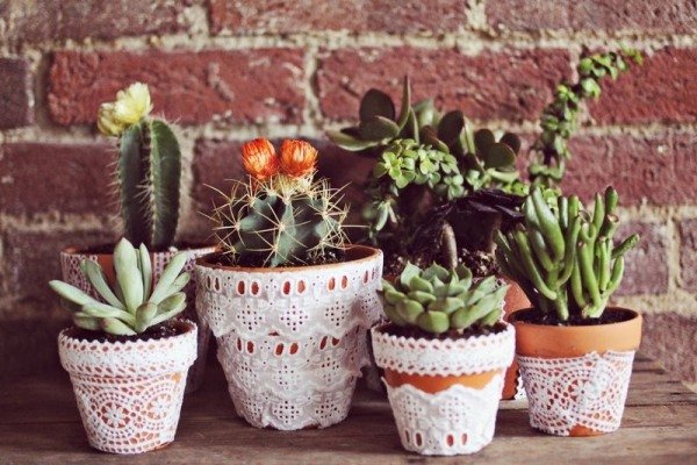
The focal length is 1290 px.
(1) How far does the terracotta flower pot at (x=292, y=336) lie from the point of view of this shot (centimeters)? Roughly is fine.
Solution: 83 centimeters
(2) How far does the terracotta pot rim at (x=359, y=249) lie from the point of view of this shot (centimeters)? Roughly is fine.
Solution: 88 centimeters
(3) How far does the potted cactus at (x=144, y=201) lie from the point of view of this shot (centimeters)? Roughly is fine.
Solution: 93 centimeters
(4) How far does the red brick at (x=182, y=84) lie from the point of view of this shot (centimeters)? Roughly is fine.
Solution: 102 centimeters
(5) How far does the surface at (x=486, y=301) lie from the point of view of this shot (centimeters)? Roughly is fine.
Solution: 78 centimeters
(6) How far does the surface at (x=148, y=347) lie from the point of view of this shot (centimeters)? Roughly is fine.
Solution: 79 centimeters
